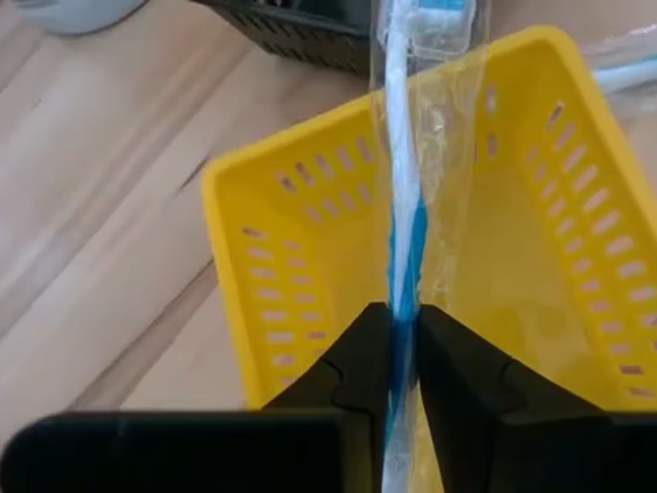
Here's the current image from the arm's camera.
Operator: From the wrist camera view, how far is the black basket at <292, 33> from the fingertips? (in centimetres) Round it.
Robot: 13 cm
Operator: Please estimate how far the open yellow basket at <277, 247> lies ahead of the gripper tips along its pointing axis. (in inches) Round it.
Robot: 2 in
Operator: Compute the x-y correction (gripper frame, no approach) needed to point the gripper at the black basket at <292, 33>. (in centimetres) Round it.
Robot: left: 4 cm, up: 8 cm
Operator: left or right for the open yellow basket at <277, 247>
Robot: left
